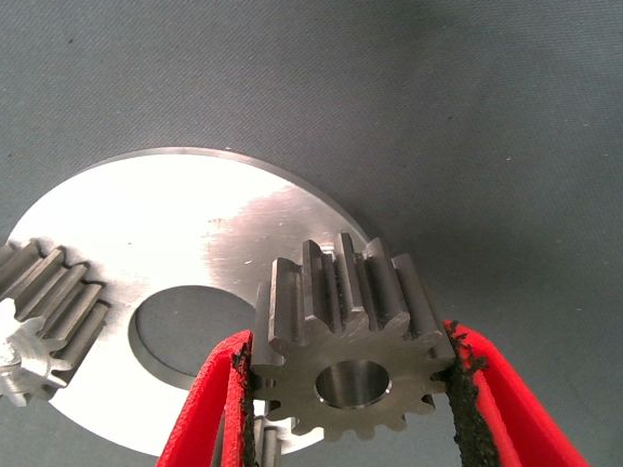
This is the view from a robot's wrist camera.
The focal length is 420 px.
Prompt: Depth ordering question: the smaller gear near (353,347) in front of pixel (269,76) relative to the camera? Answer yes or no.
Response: yes

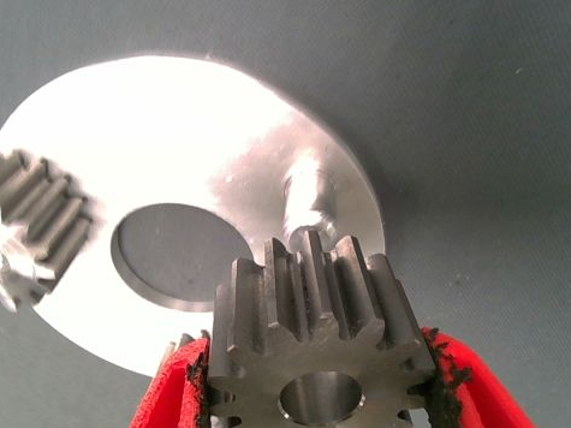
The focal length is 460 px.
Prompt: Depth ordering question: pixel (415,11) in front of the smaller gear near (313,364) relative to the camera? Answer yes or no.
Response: no

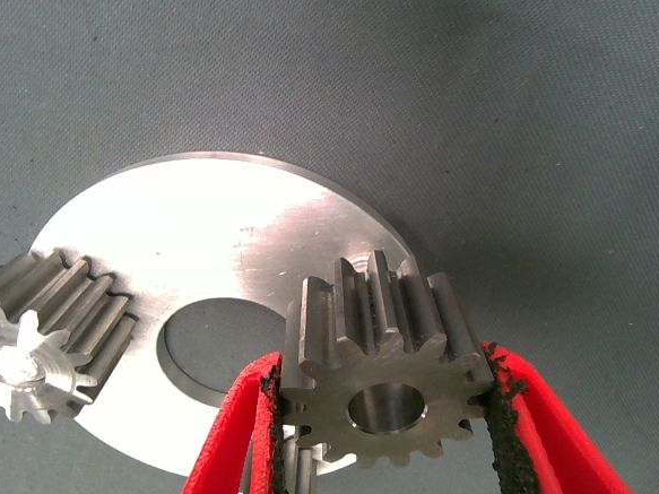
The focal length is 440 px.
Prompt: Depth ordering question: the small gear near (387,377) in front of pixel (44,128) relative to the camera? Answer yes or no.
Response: yes

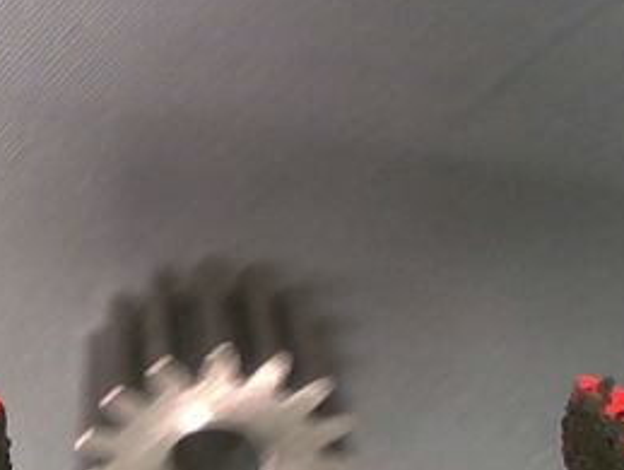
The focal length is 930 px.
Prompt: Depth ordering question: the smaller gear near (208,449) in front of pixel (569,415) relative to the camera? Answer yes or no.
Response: no

